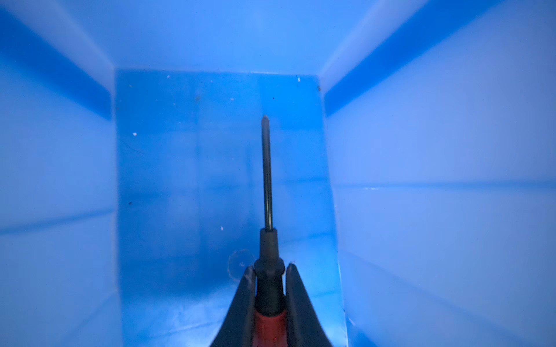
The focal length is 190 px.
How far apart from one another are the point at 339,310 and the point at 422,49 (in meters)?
0.143

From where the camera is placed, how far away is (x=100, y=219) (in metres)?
0.091

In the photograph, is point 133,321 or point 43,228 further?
point 133,321

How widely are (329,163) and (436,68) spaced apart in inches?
2.89

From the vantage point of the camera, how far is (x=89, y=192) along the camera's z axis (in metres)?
0.085

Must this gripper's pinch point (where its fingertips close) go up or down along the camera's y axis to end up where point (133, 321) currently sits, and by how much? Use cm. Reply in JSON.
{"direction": "down", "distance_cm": 2.7}

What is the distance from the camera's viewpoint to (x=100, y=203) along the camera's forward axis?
0.299ft

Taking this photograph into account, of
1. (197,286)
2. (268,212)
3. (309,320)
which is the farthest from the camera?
(197,286)

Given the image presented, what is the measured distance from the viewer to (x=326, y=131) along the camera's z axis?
0.435 feet

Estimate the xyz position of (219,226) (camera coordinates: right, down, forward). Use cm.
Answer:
(-3.2, 3.3, 11.8)

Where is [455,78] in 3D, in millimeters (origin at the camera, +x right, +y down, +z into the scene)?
(58, -27, 62)

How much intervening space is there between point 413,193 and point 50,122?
0.137m

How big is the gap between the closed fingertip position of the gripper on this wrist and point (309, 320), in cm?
3.4

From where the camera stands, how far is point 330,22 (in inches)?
3.61

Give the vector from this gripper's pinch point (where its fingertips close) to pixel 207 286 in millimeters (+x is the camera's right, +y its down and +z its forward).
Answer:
(-38, 14, 21)

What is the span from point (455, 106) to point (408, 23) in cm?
3.5

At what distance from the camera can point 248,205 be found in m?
0.122

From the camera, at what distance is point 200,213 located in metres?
0.116

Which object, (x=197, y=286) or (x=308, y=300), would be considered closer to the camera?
(x=308, y=300)

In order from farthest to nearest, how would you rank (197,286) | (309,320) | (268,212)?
(197,286), (268,212), (309,320)

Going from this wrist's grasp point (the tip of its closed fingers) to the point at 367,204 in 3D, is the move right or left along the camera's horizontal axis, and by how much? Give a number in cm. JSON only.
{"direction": "right", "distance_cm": 5.2}

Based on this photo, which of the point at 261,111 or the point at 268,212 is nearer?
the point at 268,212

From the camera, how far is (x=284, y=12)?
0.085 metres

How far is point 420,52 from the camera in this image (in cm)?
7.1

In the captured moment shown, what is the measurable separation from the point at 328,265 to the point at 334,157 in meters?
0.068

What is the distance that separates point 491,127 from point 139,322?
17.0 cm

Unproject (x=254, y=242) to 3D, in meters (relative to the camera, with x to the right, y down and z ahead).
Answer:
(-0.012, 0.043, 0.121)
